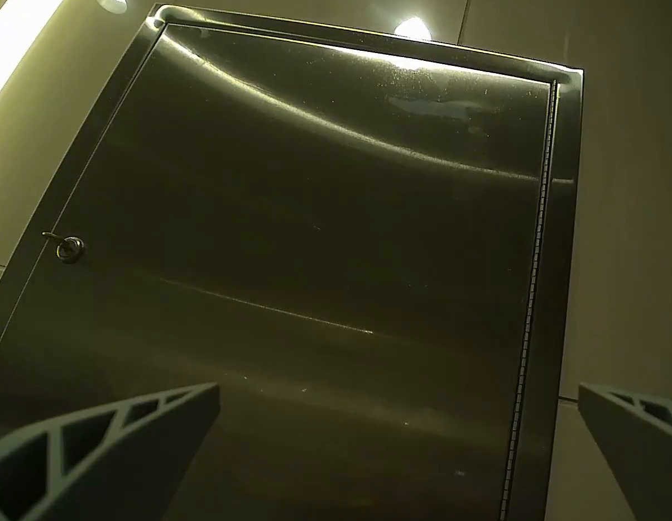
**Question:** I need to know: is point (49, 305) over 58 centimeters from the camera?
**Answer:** no

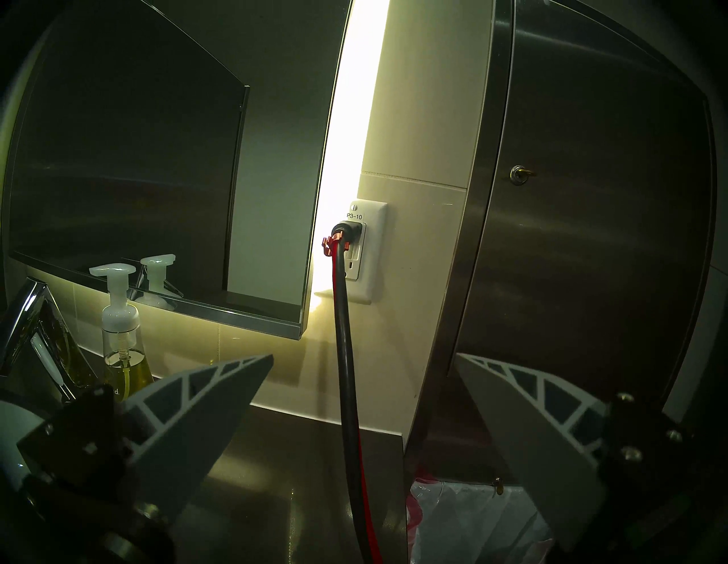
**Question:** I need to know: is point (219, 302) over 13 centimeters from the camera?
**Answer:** yes

